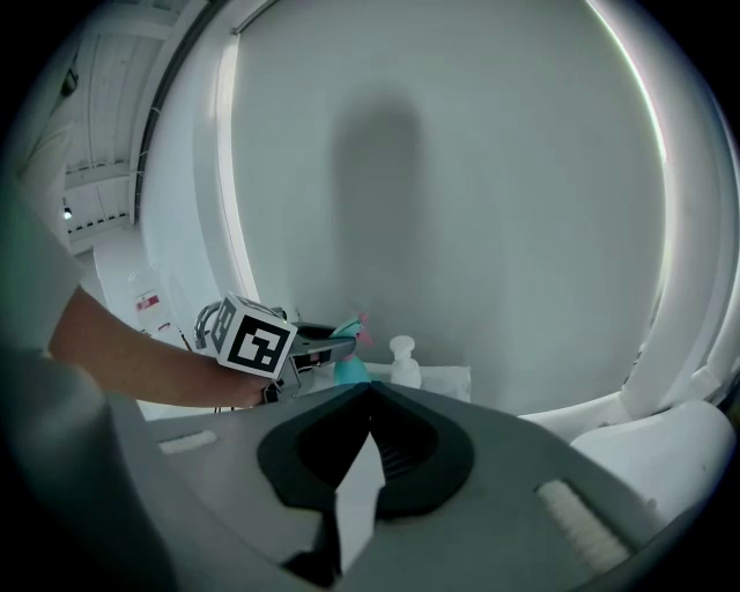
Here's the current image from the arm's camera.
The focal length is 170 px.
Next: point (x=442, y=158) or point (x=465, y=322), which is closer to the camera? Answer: point (x=442, y=158)
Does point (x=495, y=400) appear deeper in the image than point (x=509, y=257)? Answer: yes
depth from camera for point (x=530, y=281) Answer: around 32.7 cm
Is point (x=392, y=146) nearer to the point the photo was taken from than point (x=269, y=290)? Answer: yes
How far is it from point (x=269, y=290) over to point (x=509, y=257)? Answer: around 74.8 cm
